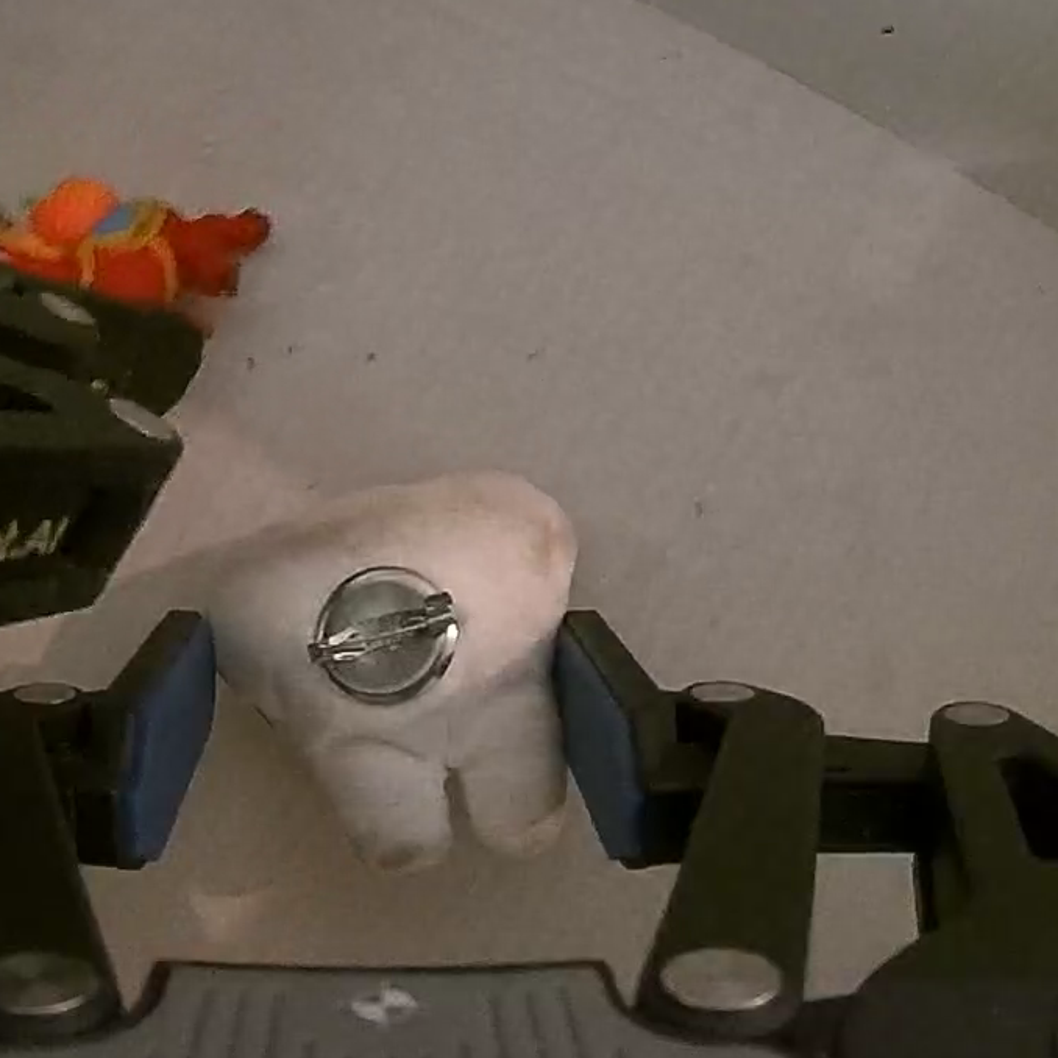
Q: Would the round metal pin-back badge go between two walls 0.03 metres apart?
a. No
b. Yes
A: b
